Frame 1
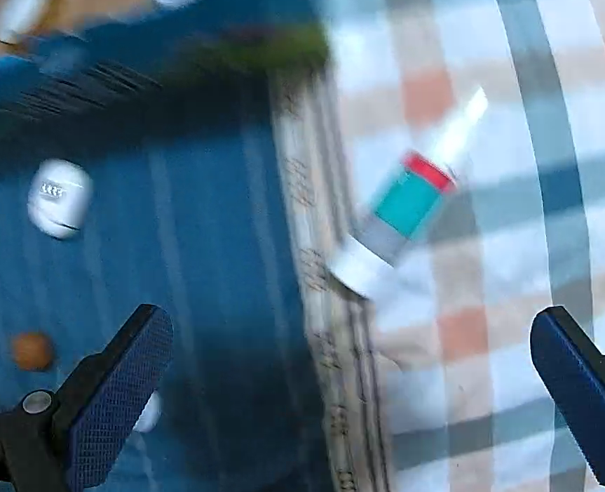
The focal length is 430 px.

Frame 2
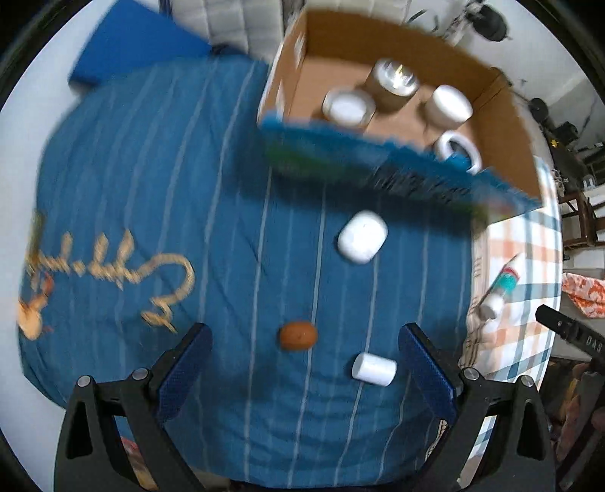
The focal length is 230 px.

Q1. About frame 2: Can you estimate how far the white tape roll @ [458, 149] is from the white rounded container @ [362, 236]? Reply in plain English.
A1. Measured point to point, the white rounded container @ [362, 236] and the white tape roll @ [458, 149] are 19.0 cm apart.

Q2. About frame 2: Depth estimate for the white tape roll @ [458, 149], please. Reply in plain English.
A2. The distance from the camera to the white tape roll @ [458, 149] is 24.1 cm.

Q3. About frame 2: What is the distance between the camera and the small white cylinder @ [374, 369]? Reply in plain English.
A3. Measured from the camera, the small white cylinder @ [374, 369] is 23.5 cm away.

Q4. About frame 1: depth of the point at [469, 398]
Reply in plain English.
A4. The camera sees the point at [469, 398] at a depth of 23.4 cm.

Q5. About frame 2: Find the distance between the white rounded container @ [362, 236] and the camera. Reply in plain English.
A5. From where the picture was taken, the white rounded container @ [362, 236] is about 25.4 cm away.

